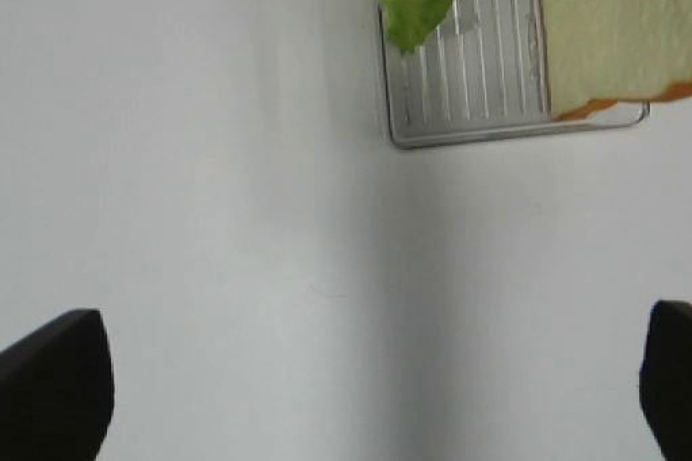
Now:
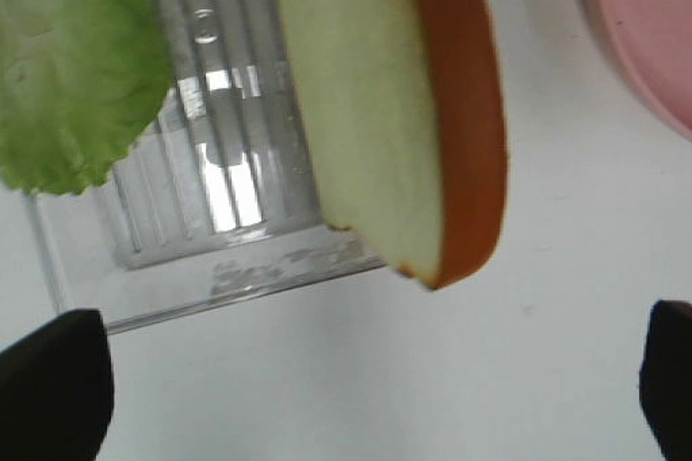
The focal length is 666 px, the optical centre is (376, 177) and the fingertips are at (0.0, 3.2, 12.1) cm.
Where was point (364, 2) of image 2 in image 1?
out of view
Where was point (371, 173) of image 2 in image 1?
[645, 28]
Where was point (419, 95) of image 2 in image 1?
out of view
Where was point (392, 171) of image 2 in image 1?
[677, 10]
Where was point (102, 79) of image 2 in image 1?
out of view
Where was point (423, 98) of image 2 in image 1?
out of view
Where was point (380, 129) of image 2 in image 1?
out of view
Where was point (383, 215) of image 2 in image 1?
[655, 54]
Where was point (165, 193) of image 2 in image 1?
[434, 84]
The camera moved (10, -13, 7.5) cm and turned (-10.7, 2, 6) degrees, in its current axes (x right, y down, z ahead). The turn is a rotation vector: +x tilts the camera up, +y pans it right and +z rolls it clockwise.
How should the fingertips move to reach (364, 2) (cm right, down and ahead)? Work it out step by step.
In image 1: out of view, so can't triangulate
Depth by eye ≈ 18.4 cm
Right of the camera = (x - centre x) · depth / focal length = (364 - 376) · 18.4 / 666 = -0.3 cm
Down from the camera = (y - centre y) · depth / focal length = (2 - 177) · 18.4 / 666 = -4.8 cm
Offset = (right, down, depth) - fingertips = (-0.3, -4.8, 18.4) - (0.0, 3.2, 12.1) = (-0.3, -8.0, 6.3) cm
Would closing now pinch that exact spot? no
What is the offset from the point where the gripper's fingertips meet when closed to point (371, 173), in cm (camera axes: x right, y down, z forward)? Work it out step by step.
In image 1: (645, 28)
Lens distortion: small
Without the rotation = (645, 28) rotated by (10.7, -2, -6) degrees = (610, -135)
Shift in y = -135 - 173 = -308 px
Pixels from centre = -135 - 177 = -312 px
Depth = (focal length · move down - pixels from centre · move ahead) / shift = (666 · (-13) - (-312) · 7.5) / (-308) = (-8658 - (-2340)) / (-308) = -6318 / (-308) = 20.5 cm
Right of the camera = (x - centre x) · depth / focal length = (371 - 376) · 20.5 / 666 = -0.2 cm
Down from the camera = (y - centre y) · depth / focal length = (173 - 177) · 20.5 / 666 = -0.1 cm
Offset = (right, down, depth) - fingertips = (-0.2, -0.1, 20.5) - (0.0, 3.2, 12.1) = (-0.2, -3.3, 8.4) cm
Would closing now pinch that exact spot? no
